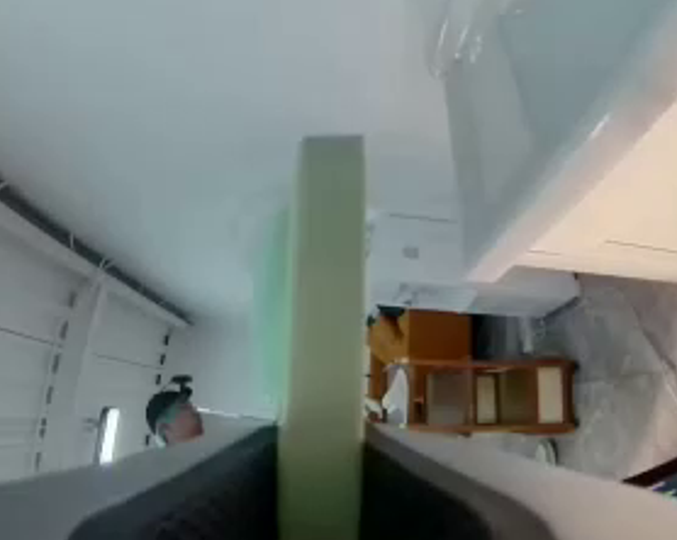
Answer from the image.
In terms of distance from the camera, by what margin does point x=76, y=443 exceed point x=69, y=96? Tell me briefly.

About 5ft further away.

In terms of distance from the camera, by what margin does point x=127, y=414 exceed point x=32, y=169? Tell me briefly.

About 6ft further away.

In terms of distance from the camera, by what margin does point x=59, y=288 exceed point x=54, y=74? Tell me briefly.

About 5ft further away.

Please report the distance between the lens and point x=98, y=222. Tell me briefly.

That's 6ft.

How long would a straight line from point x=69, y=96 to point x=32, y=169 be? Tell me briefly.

2ft or so.

